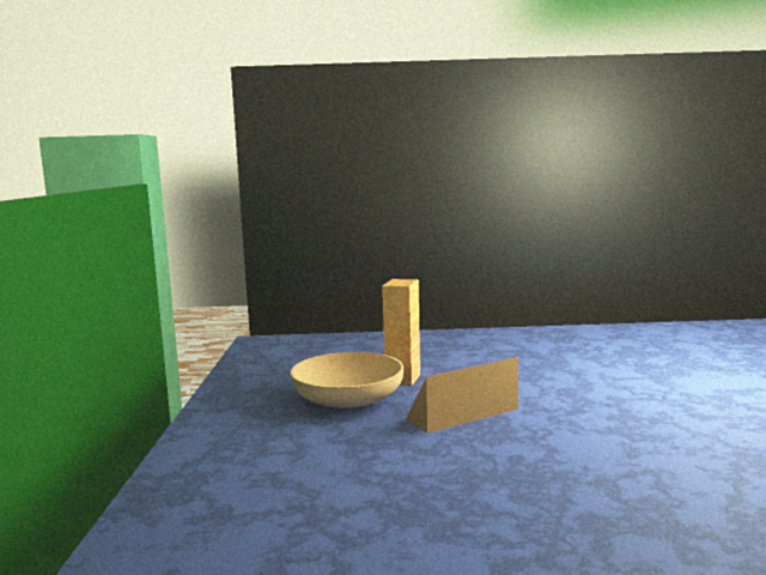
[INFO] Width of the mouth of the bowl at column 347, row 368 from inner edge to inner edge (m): 0.17
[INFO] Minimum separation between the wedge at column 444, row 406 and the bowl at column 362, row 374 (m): 0.05
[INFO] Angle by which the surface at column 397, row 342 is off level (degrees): 90
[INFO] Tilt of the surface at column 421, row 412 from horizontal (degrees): 90
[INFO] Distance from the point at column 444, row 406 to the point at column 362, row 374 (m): 0.22
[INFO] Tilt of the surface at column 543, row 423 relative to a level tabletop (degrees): 0
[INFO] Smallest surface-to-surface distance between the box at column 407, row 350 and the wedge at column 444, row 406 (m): 0.12
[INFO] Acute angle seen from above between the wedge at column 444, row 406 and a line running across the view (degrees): 29
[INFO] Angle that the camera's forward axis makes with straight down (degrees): 79
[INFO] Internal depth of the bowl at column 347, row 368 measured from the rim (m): 0.05
